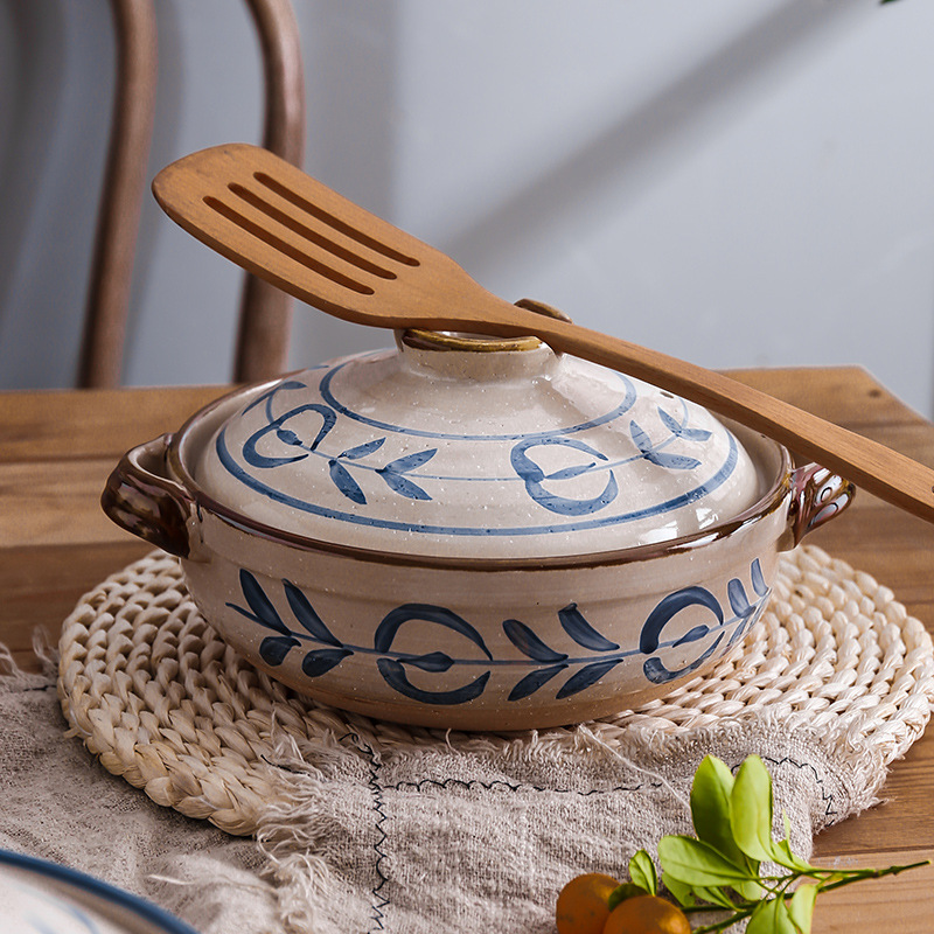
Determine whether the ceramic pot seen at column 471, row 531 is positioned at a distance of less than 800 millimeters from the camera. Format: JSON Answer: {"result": true}
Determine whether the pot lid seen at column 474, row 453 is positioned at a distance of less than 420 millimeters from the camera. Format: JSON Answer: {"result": false}
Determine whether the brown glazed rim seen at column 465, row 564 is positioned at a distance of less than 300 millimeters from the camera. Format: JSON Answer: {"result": false}
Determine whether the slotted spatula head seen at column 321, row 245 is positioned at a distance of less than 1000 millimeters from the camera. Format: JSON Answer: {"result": true}
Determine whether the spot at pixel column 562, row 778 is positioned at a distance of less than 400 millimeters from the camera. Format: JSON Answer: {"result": false}
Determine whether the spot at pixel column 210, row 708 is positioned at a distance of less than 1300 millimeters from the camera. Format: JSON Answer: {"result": true}
